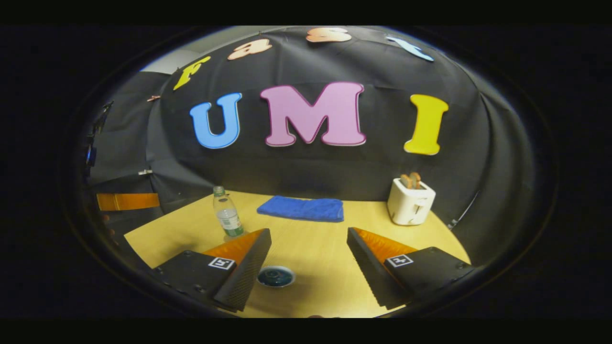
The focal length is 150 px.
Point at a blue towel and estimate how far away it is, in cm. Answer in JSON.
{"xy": [322, 209], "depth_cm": 59.2}
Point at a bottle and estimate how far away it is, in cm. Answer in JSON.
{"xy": [226, 211], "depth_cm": 34.5}
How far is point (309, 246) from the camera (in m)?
0.398
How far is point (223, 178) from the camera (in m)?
0.723
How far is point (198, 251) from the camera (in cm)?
30.9
